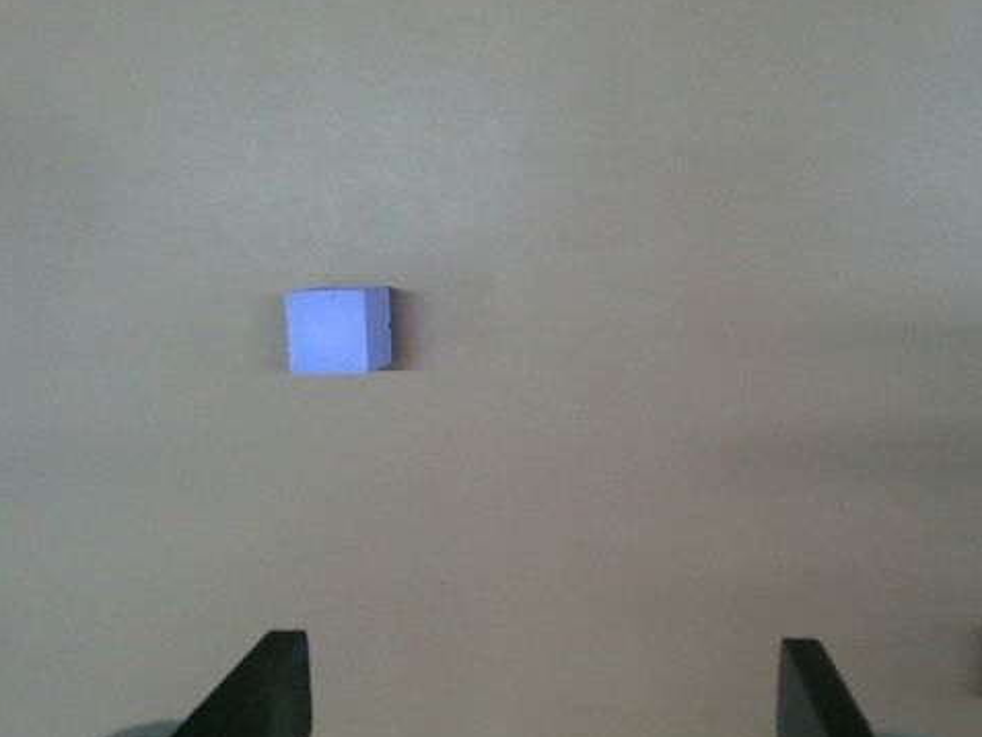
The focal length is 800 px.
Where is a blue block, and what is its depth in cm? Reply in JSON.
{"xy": [338, 328], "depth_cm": 57.3}
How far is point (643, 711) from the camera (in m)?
0.672
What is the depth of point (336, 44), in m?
0.591
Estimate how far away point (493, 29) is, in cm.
58.3
